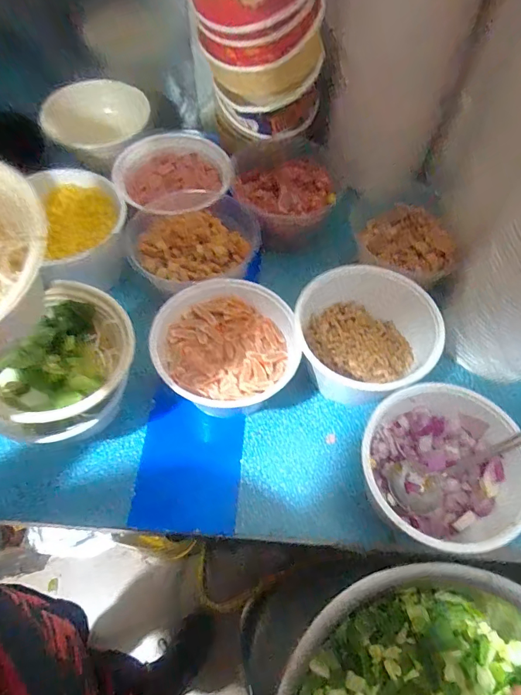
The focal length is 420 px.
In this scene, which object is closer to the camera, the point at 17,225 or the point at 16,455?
the point at 17,225

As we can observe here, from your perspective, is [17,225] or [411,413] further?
[411,413]

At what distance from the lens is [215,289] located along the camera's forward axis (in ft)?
1.742

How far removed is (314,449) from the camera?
1.675 ft

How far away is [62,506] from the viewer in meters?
0.469

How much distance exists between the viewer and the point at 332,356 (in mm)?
539

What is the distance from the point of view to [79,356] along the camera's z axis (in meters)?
0.462

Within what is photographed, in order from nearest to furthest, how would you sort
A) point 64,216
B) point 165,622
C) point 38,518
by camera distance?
1. point 38,518
2. point 64,216
3. point 165,622

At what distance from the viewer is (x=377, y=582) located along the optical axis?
0.412m

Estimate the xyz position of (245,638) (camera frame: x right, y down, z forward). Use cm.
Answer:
(-3.8, 73.2, 97.9)

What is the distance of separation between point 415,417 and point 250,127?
0.498 metres

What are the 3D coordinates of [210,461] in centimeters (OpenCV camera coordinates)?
(-6.1, 14.1, 50.2)

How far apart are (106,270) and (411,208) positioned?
44.9 cm

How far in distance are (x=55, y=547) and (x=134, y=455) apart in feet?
2.952

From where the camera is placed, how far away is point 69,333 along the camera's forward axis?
1.554 feet

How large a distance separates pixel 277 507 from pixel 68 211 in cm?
48.5

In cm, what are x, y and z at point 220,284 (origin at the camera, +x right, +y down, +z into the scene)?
(-4.8, -7.3, 53.1)

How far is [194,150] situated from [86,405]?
1.555ft

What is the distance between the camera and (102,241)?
0.565 metres

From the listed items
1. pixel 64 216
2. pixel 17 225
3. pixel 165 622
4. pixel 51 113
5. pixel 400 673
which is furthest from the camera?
pixel 165 622

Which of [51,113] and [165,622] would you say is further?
[165,622]

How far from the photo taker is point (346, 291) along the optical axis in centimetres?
55.5

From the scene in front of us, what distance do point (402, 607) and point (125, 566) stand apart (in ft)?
3.021
